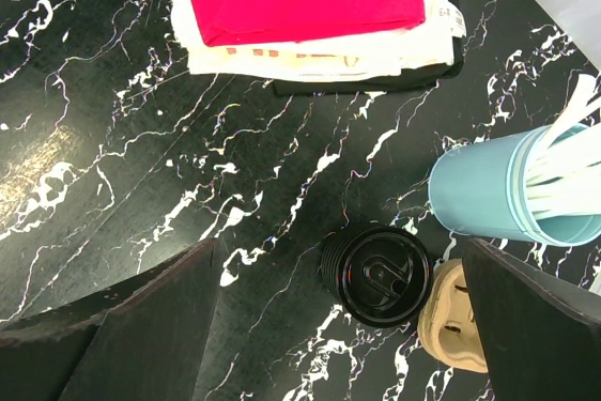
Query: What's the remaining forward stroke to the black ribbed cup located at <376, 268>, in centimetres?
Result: Around 11.4 cm forward.
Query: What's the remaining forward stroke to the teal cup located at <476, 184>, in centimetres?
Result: Around 18.4 cm forward.
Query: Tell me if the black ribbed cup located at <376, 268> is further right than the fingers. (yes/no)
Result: Yes.
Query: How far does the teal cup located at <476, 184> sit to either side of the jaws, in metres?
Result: 0.127 m right to line up with the teal cup located at <476, 184>.
